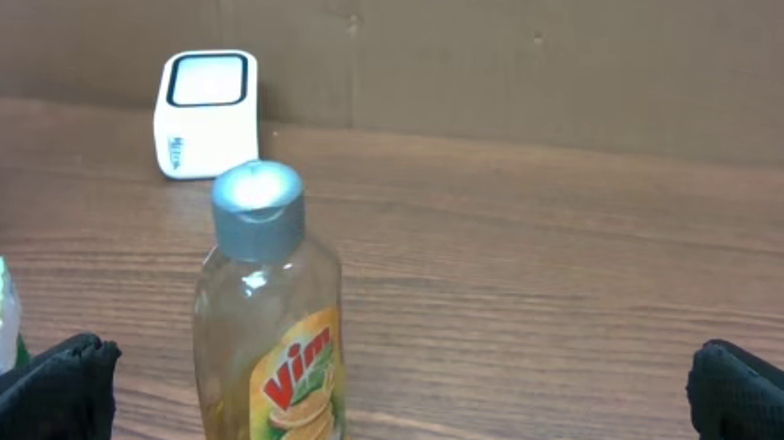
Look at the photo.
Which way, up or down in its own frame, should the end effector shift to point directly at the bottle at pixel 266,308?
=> down
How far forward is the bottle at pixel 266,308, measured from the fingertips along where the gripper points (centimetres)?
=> 8.6
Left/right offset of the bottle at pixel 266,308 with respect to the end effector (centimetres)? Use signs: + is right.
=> -5.2
